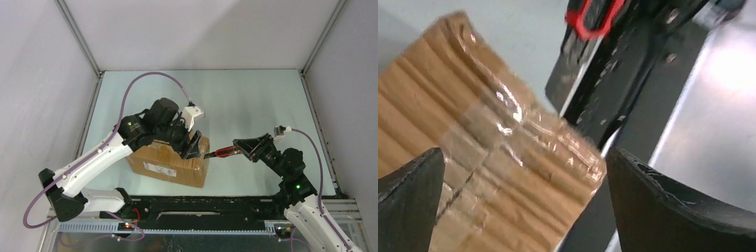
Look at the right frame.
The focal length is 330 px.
Q1. Are my fingertips within 2 cm of the tape seen at (x=510, y=134)?
A1. No.

